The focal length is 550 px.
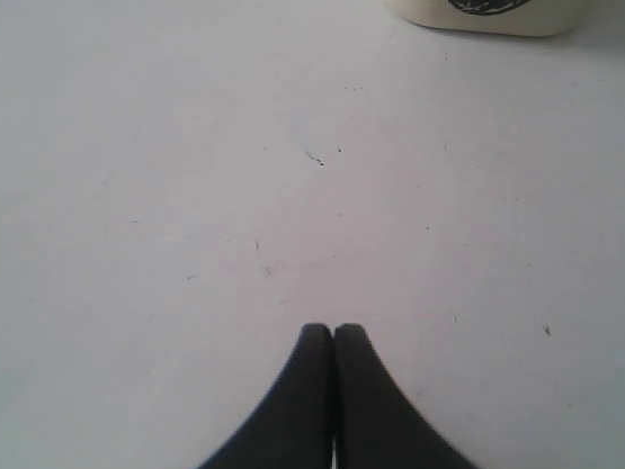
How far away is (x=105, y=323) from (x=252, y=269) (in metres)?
0.067

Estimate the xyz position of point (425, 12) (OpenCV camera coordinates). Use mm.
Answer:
(80, -157, 387)

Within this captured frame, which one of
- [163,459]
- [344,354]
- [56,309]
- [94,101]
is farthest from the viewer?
[94,101]

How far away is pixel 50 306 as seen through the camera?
245 mm

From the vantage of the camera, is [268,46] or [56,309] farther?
[268,46]

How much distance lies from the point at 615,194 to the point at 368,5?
0.229 meters

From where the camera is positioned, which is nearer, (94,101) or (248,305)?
(248,305)

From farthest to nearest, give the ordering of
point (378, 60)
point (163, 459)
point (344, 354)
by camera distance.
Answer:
point (378, 60) → point (163, 459) → point (344, 354)

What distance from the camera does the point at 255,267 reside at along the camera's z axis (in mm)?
262

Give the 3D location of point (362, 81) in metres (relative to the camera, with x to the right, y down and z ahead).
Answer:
(0.032, -0.100, 0.359)

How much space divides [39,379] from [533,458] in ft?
0.632

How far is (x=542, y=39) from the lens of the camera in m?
0.399

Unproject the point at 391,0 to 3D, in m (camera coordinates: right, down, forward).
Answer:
(0.058, -0.172, 0.404)

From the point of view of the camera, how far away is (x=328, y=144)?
31.9 centimetres

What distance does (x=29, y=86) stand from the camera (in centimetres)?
34.2

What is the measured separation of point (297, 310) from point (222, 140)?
0.122 metres

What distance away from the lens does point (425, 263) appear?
10.55 inches

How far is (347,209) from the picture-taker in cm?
28.8

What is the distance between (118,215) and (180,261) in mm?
44

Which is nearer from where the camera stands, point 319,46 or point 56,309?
point 56,309

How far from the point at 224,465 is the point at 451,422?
0.169m

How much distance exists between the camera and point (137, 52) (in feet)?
1.215

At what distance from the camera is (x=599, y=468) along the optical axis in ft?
0.693
